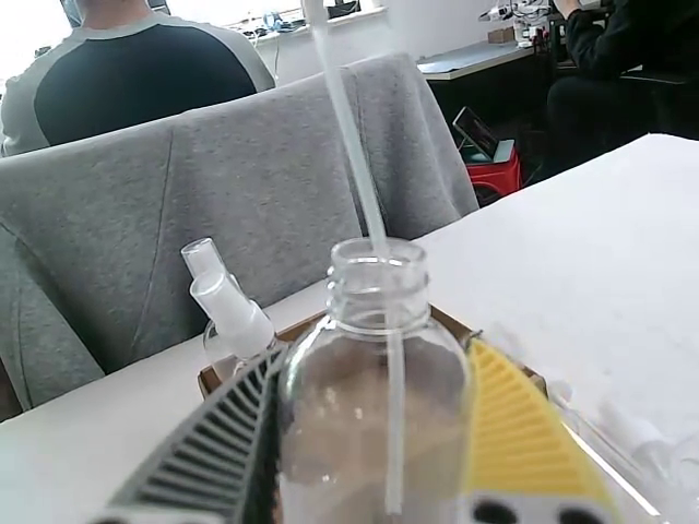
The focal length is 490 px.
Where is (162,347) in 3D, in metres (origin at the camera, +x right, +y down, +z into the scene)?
(-0.196, 0.088, 0.514)

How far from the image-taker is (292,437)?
0.322 ft

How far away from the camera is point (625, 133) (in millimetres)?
1544

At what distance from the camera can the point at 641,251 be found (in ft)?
1.364

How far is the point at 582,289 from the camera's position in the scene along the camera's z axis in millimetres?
388

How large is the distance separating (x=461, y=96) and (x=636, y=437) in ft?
6.992

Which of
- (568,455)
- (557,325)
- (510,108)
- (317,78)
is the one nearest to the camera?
(568,455)

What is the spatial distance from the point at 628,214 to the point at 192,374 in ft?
1.421

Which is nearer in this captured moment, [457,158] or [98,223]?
[98,223]

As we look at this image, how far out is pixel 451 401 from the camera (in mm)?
99

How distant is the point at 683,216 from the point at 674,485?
11.88 inches

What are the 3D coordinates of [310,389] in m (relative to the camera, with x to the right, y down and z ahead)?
(-0.008, 0.026, 0.100)

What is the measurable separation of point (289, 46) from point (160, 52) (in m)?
1.752

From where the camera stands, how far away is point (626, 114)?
1512 millimetres

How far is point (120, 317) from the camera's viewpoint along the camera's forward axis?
48.6cm

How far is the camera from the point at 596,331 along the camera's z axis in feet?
1.121

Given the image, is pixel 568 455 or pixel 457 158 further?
pixel 457 158

